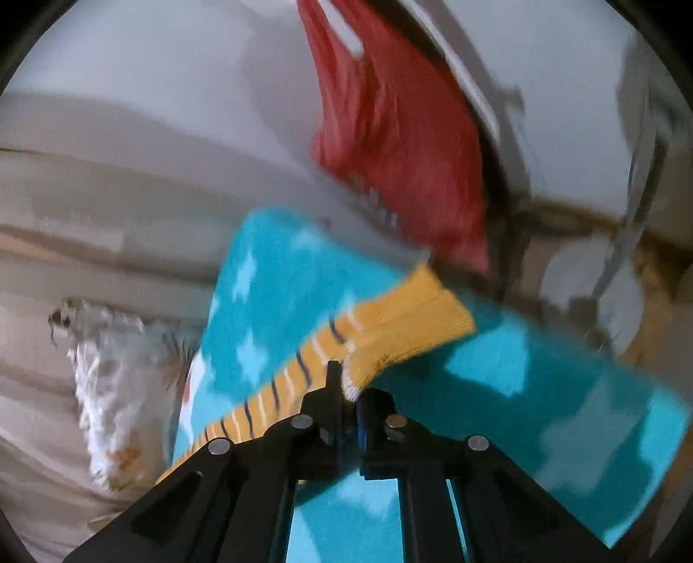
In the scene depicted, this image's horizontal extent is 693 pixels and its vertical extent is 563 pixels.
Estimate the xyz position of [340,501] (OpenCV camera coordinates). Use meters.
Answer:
(-0.001, 0.141, 0.146)

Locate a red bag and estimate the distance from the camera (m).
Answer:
[399,143], 0.312 m

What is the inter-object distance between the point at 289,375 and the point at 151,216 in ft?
1.12

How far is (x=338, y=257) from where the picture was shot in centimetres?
21.9

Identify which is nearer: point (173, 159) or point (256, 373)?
point (256, 373)

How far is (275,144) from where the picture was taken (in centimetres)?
45.8

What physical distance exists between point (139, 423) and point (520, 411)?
508 millimetres

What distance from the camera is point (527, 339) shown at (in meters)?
0.11

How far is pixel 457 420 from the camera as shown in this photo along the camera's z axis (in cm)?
12.1

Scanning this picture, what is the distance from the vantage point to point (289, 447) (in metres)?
0.07

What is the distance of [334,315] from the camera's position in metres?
0.20

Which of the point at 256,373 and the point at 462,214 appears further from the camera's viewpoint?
the point at 462,214

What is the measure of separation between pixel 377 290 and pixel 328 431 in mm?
121

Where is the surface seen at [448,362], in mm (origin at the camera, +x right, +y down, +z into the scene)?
(59, 35, 136)

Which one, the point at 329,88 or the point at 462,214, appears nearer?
the point at 329,88

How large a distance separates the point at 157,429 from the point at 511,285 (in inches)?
34.21

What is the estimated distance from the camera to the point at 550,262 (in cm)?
54.2

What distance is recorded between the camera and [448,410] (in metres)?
0.13
